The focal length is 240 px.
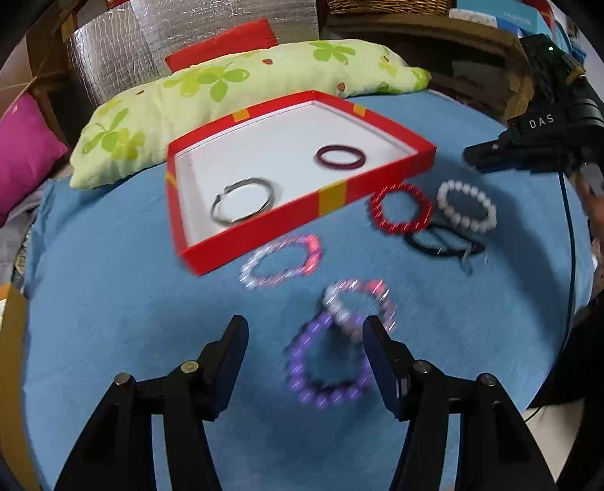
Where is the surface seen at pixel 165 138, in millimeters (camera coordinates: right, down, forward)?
(-219, -175, 316)

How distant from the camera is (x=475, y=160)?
0.16m

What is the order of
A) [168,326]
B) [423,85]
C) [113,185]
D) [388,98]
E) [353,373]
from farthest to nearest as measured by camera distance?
[423,85]
[388,98]
[113,185]
[168,326]
[353,373]

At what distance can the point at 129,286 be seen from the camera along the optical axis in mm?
181

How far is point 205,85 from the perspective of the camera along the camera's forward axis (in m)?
0.31

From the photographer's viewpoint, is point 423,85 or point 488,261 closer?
point 488,261

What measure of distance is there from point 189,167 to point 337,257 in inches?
9.68

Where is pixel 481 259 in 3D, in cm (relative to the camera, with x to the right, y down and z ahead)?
(14.6, 0.9, 15.5)

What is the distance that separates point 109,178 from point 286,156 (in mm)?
321

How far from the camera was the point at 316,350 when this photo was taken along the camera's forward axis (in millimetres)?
135

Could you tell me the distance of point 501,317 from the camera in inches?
4.88

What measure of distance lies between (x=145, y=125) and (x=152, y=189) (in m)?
0.12

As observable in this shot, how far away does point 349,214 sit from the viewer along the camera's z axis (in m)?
0.20

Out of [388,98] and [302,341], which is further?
[388,98]

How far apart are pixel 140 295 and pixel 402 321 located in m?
0.21

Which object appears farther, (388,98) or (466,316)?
(388,98)

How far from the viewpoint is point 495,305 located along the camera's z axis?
0.427 feet

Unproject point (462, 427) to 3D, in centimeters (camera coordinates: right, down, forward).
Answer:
(5.4, 6.0, 4.9)

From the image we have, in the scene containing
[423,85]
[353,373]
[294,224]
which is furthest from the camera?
[423,85]

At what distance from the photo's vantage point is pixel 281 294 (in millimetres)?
160

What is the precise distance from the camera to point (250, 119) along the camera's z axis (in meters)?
0.35

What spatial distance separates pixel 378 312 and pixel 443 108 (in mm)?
488

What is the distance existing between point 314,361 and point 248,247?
0.10 m
